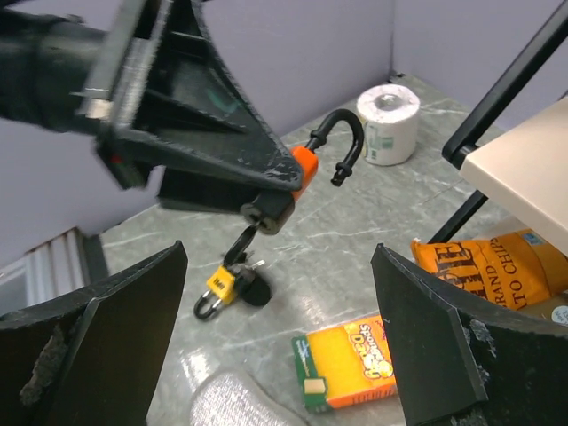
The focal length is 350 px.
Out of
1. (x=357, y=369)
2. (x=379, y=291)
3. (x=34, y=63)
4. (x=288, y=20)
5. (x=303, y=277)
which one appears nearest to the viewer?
(x=379, y=291)

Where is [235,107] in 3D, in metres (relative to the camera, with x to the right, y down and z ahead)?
(-0.027, -0.050, 0.170)

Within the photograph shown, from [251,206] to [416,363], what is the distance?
10.2 cm

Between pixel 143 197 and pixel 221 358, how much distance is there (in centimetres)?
35.5

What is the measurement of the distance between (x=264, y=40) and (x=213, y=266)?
37.9cm

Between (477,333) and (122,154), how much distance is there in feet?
0.480

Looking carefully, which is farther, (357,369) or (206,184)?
(357,369)

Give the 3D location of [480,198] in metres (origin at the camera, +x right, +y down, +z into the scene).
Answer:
(0.232, -0.016, 0.424)

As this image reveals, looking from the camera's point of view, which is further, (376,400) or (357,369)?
(376,400)

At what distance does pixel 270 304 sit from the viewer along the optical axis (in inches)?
19.29

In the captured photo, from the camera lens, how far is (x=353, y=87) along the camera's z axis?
2.466 feet

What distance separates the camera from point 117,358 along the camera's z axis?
0.092 metres

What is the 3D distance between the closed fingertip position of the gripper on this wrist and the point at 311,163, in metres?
0.054

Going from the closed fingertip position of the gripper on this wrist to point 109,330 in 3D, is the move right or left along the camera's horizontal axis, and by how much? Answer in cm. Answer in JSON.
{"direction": "left", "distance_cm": 4.1}

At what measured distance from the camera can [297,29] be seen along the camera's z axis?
595 mm

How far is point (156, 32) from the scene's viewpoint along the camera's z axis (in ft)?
0.504

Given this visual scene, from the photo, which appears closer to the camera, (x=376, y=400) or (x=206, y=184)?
(x=206, y=184)

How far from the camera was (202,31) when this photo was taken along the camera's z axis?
16.7 centimetres

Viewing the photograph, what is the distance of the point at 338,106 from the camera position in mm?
765

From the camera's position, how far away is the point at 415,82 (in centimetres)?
72.8

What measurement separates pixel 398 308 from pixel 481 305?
34mm

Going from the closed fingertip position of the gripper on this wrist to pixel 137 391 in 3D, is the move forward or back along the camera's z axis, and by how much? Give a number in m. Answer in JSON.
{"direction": "back", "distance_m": 0.046}

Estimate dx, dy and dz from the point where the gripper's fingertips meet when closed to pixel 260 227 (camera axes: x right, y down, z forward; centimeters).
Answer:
(-1.0, -1.0, 3.5)

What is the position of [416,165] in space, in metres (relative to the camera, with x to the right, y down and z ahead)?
(0.215, -0.078, 0.595)

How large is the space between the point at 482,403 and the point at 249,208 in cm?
12.6

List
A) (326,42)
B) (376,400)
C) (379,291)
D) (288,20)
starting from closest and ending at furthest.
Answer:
(379,291)
(376,400)
(288,20)
(326,42)

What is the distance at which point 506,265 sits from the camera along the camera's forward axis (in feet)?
1.308
